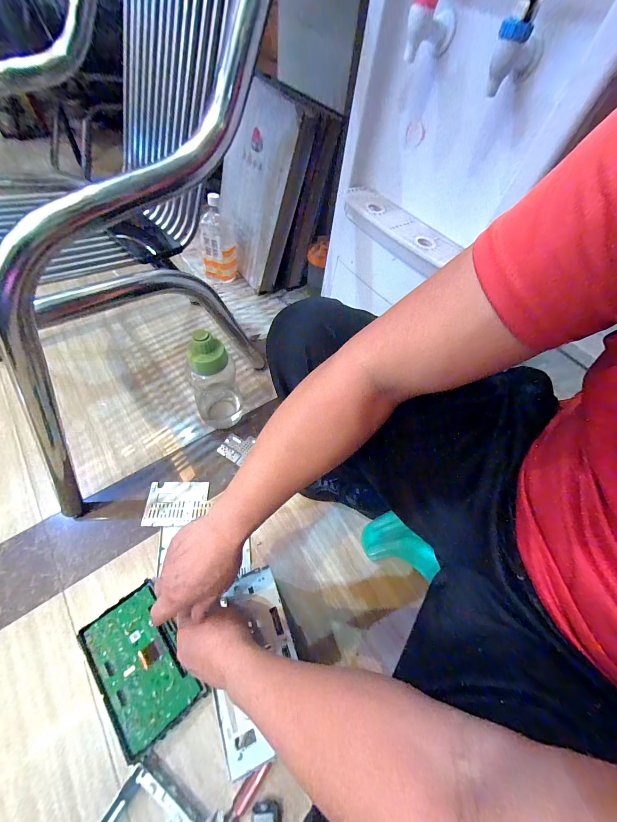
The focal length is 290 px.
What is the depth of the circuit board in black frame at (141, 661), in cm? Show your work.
Edge pixels: (108, 609), (167, 732)
Physical span: about 22.8 cm
Span in the image = sqrt((167 - 108)^2 + (732 - 609)^2) = 136 px
Distance from the camera = focal length * physical span / span in the image = 290 * 22.8 / 136 = 48.6 cm
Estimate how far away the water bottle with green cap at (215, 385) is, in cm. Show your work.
Edge pixels: (203, 329), (224, 429)
Physical span: about 23.0 cm
Span in the image = sqrt((224 - 203)^2 + (429 - 329)^2) = 102 px
Distance from the camera = focal length * physical span / span in the image = 290 * 23.0 / 102 = 65.4 cm
